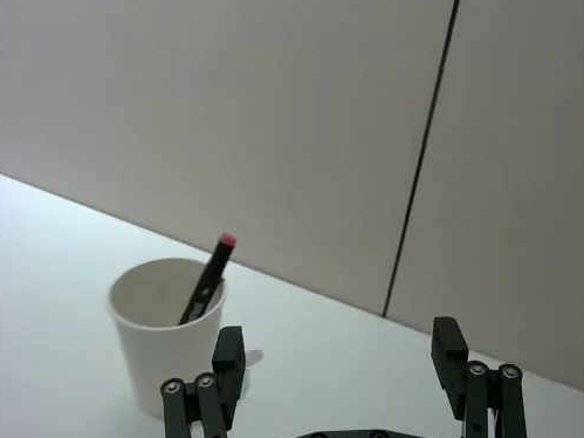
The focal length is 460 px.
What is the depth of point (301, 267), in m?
0.544
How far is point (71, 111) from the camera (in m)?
0.585
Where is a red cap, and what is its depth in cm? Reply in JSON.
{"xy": [227, 239], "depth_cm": 36.7}
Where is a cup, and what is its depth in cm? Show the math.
Position in the image: (159, 348)
Endpoints: (121, 350), (222, 319)
Size in pixels = sqrt((222 - 121)^2 + (350 - 319)^2) = 106 px
Real size ≈ 7.6 cm
Depth = focal length * real size / size in pixels = 460 * 7.6 / 106 = 33.0 cm
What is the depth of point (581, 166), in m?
0.377
